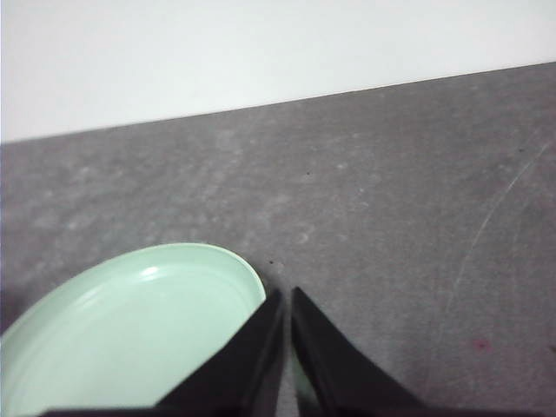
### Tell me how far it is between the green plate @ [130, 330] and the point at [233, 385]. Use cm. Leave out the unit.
25.8

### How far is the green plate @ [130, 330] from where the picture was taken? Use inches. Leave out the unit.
11.8

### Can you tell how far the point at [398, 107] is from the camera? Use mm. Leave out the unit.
589

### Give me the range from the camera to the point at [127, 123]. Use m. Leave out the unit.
0.788

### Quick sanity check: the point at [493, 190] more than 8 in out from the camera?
yes

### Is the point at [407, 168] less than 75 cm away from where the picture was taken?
yes

